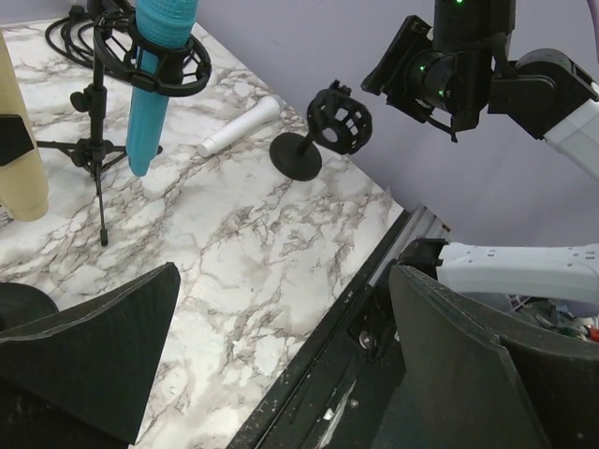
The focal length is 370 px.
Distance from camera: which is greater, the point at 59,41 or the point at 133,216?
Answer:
The point at 59,41
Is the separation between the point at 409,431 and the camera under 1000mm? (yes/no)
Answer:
Yes
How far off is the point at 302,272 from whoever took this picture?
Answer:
Roughly 594mm
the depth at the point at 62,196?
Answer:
Roughly 485mm
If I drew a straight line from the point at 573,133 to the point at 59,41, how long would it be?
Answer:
Roughly 774mm
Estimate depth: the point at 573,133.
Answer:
Roughly 341mm
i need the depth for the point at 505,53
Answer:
Roughly 333mm
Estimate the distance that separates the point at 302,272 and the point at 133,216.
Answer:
Roughly 267mm
